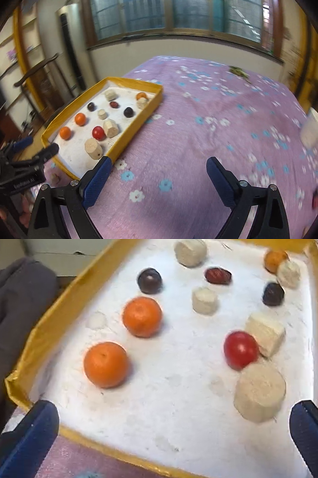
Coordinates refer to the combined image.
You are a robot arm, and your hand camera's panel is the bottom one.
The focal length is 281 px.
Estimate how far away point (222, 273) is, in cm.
30.1
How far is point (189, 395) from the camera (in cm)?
21.1
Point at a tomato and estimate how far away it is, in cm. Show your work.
Pixel: (240, 350)
Edges: (225, 358), (255, 339)
Span in pixels = sqrt((255 - 225)^2 + (358 - 339)^2) = 36 px
Real span ≈ 2.8 cm
Depth = focal length * real span / span in pixels = 281 * 2.8 / 36 = 21.9 cm
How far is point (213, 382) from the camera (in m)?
0.22
